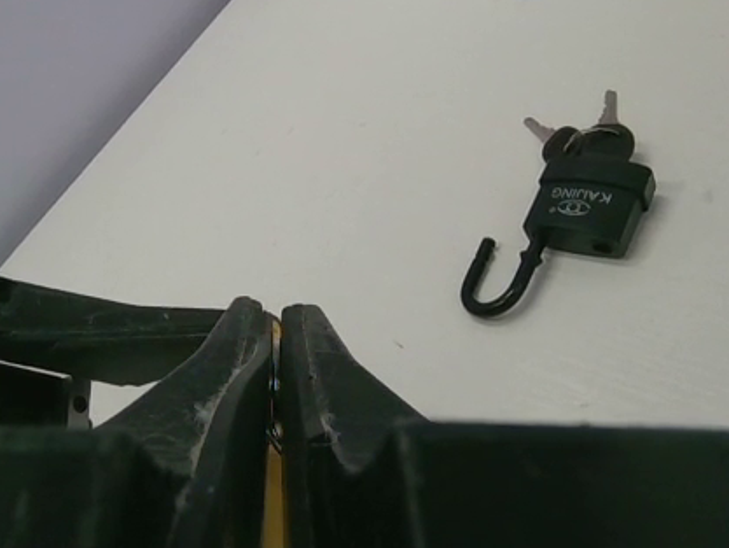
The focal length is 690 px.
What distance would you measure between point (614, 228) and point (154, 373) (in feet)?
0.81

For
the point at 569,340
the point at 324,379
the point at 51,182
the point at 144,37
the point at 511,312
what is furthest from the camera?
the point at 144,37

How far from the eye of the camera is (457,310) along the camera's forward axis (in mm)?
400

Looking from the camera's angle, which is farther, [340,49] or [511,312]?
[340,49]

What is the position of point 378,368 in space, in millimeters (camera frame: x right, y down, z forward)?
(7, 54, 400)

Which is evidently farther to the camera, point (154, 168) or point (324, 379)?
point (154, 168)

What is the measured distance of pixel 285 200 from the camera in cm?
53.9

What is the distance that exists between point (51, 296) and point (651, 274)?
0.948ft

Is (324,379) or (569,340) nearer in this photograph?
(324,379)

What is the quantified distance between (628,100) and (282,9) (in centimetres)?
46.0

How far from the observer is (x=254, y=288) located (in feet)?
1.61

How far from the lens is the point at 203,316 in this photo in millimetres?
194

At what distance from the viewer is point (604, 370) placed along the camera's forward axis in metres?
0.34

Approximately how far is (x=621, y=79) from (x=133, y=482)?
471mm

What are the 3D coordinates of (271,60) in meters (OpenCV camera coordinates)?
(-0.097, -0.223, 0.701)

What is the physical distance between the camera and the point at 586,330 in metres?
0.36

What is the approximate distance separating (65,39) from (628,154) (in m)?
0.62

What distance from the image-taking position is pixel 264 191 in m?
0.56

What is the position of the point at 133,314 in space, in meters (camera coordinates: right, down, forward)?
(-0.065, 0.011, 0.190)

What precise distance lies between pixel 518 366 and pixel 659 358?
0.07 metres

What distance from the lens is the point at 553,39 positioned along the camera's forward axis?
51.0cm

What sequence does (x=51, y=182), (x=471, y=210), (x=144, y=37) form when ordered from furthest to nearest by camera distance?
1. (x=144, y=37)
2. (x=51, y=182)
3. (x=471, y=210)

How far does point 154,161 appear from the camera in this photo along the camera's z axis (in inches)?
26.99
